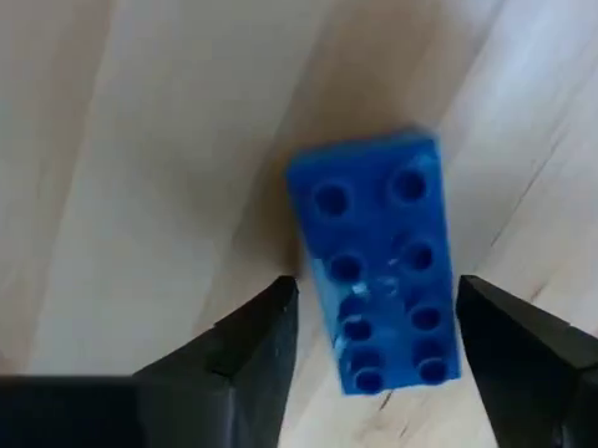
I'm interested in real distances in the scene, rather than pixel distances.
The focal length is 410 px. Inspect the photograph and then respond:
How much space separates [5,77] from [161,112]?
36 mm

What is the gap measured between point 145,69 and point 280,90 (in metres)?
0.032

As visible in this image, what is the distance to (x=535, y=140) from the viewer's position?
0.097 metres

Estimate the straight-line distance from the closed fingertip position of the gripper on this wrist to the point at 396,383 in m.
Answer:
0.025

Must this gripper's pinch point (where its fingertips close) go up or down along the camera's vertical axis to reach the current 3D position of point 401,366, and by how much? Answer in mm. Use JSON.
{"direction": "down", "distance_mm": 19}

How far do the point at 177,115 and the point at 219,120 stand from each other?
0.40 inches

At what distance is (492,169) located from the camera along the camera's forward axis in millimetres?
101

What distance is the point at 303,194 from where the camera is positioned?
3.59 inches

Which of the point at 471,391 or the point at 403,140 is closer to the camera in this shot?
the point at 403,140

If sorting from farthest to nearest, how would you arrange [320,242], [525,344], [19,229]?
1. [19,229]
2. [320,242]
3. [525,344]

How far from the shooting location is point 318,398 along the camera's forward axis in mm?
130

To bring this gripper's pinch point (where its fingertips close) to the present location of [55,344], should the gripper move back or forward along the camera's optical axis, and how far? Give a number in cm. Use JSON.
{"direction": "forward", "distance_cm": 2.0}

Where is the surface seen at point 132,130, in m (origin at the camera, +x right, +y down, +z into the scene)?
(-0.041, -0.023, 0.104)

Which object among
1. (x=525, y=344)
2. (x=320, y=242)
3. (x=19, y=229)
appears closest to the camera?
(x=525, y=344)

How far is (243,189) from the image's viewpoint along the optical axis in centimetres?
10.7

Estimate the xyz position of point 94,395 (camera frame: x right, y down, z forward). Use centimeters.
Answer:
(-1.8, 1.5, 3.7)

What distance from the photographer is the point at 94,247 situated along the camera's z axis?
0.379 ft

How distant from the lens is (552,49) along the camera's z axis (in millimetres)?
90

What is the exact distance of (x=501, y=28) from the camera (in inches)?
3.52

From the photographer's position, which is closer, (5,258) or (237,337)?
(237,337)

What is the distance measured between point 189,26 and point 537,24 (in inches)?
3.15

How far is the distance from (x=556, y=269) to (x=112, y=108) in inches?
4.96

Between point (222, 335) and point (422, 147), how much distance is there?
5.5 cm

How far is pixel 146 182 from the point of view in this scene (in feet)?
0.355

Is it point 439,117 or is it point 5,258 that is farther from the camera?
point 5,258

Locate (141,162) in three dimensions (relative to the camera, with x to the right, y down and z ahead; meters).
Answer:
(-0.040, -0.016, 0.106)

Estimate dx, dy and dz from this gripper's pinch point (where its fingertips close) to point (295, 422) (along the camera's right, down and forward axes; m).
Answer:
(-0.022, 0.047, 0.026)
